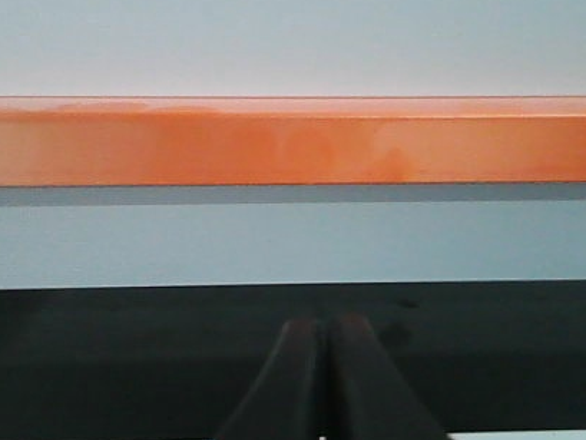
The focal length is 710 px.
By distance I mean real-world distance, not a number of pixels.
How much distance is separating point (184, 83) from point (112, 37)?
2.4 cm

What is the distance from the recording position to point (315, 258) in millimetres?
231

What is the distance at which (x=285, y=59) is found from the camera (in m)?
0.210

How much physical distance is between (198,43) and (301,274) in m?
0.081

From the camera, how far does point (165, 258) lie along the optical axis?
230mm

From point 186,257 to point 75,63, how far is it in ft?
0.224

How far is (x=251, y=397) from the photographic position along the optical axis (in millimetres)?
91

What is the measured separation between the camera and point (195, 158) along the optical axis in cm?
19.5

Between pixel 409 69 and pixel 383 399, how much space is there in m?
0.143

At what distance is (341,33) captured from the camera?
0.207m

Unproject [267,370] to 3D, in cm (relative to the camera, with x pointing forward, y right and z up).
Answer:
(9.8, -0.3, -2.0)

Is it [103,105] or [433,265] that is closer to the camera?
[103,105]

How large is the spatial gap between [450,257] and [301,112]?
0.075m

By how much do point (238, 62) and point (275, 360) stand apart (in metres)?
0.129

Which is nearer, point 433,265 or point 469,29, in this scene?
point 469,29

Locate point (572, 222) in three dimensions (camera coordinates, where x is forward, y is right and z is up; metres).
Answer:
(0.226, 0.091, -0.001)

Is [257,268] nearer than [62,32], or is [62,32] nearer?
[62,32]

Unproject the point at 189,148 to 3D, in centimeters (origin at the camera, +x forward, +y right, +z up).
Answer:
(19.4, -2.8, 2.0)

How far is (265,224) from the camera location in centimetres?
22.5

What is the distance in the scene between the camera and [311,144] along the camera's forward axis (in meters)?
0.195

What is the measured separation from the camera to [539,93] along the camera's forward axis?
0.218m
